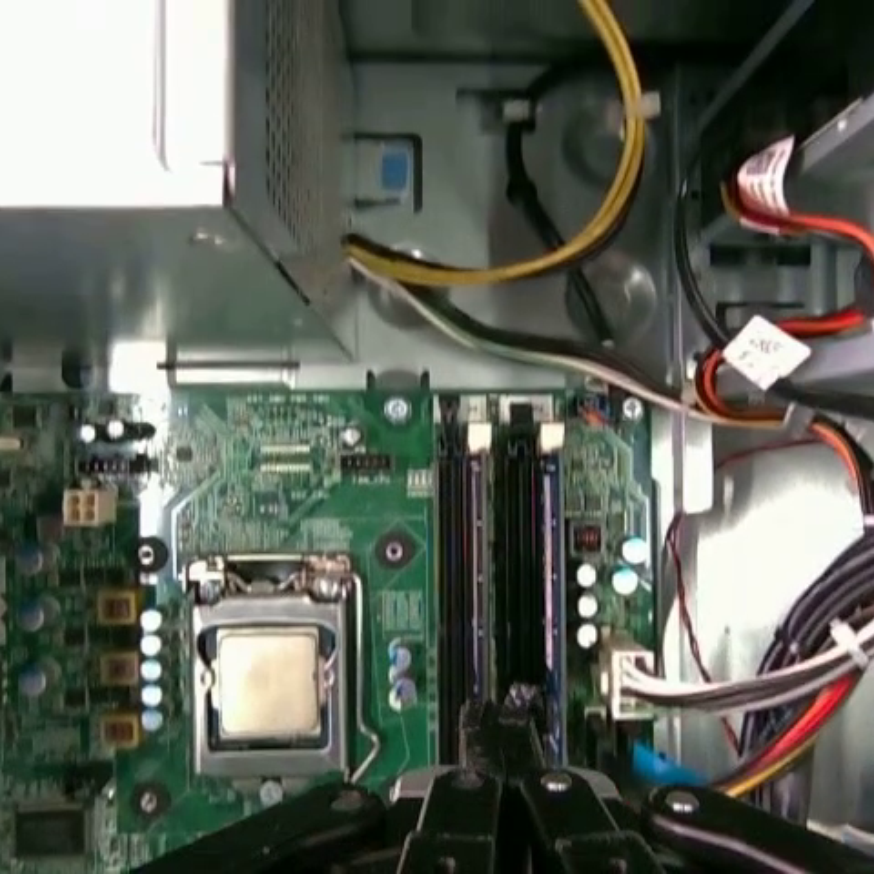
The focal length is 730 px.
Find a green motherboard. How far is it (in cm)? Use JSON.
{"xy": [161, 614], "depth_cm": 21.6}
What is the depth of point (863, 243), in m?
0.153
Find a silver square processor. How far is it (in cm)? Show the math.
Position in the image: (266, 692)
Endpoints: (267, 629), (267, 740)
Apparent size = 740 - 629 = 111 px
True size ≈ 3.3 cm
Depth = focal length · true size / apparent size = 730 · 3.3 / 111 = 21.7 cm
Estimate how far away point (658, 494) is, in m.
0.233
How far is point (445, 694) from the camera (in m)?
0.217
